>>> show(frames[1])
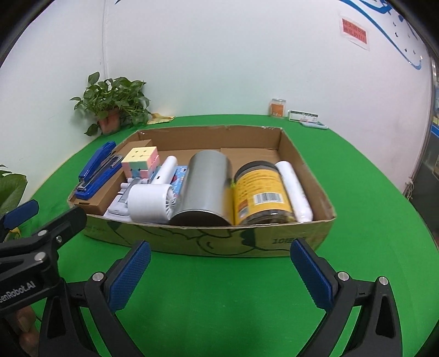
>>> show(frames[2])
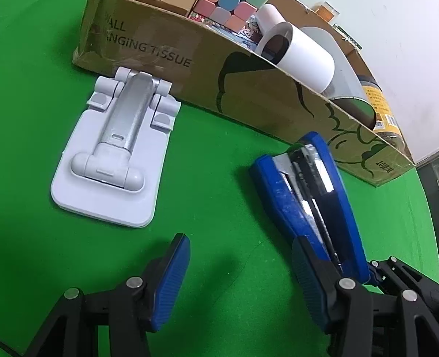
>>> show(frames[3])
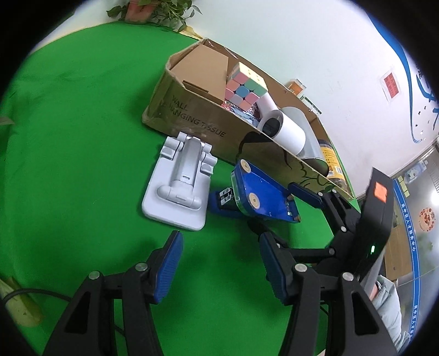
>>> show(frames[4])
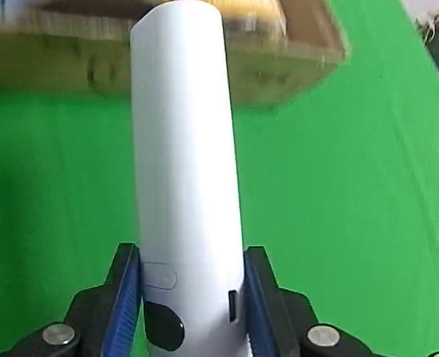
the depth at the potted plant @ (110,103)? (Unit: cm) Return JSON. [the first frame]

{"estimate_cm": 66.3}

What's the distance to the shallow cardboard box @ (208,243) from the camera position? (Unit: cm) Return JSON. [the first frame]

{"estimate_cm": 22.0}

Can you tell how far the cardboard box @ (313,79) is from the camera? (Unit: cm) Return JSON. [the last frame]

{"estimate_cm": 28.0}

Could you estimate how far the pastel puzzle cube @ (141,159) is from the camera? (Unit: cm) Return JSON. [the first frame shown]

{"estimate_cm": 30.4}

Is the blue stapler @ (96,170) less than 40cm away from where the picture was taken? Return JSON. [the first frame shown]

{"estimate": true}

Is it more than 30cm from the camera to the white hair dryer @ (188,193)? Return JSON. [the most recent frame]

{"estimate": false}

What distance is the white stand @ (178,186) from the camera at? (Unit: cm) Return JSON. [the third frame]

{"estimate_cm": 15.4}

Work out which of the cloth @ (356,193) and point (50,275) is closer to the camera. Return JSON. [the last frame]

{"estimate": "point (50,275)"}

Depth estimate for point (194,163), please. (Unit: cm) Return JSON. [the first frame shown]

{"estimate_cm": 30.3}

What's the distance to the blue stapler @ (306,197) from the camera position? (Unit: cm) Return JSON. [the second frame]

{"estimate_cm": 15.8}

